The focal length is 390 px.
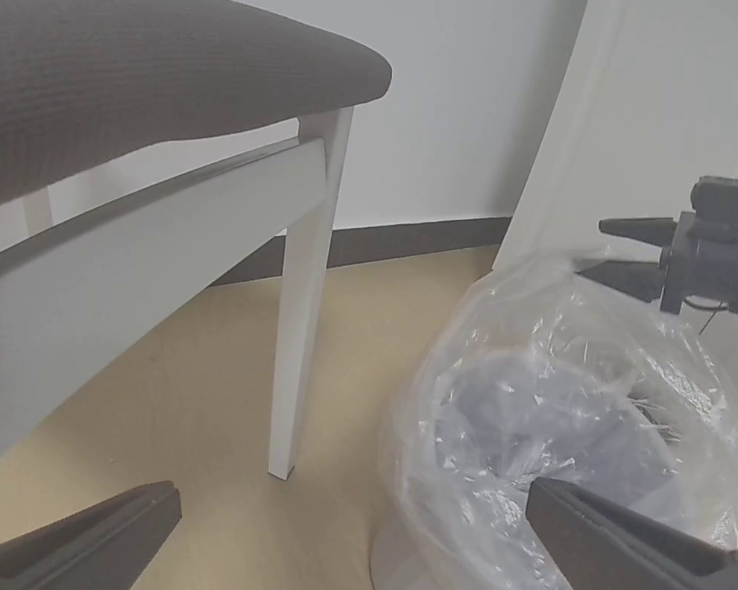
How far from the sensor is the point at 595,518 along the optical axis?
0.07 meters

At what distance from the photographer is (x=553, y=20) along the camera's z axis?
74.6 cm

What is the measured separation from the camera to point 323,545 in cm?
37.2

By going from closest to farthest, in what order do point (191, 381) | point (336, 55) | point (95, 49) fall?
point (95, 49) → point (336, 55) → point (191, 381)

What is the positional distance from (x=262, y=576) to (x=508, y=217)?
3.458ft

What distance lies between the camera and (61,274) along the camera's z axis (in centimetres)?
7.6

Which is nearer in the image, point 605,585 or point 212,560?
point 605,585

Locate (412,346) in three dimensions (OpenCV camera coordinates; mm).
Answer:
(77, 91, 680)

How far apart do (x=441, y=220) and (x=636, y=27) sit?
590 mm

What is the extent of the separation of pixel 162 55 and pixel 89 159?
0.03 metres

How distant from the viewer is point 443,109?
2.466 ft

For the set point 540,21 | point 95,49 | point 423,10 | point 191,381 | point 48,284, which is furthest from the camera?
point 540,21

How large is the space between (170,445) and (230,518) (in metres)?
0.12

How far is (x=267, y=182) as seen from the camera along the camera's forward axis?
6.50 inches

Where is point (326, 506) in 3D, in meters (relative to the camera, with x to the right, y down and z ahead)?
(-0.048, 0.247, 0.411)

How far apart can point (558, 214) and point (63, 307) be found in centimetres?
72.2

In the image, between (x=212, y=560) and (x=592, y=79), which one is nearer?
(x=212, y=560)

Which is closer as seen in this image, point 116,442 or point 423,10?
point 116,442

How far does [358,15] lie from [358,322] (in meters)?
0.53

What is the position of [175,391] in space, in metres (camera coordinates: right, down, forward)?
(-0.268, 0.134, 0.488)

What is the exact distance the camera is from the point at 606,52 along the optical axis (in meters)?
0.50

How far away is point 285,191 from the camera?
185 mm

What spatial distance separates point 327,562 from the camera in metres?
0.36
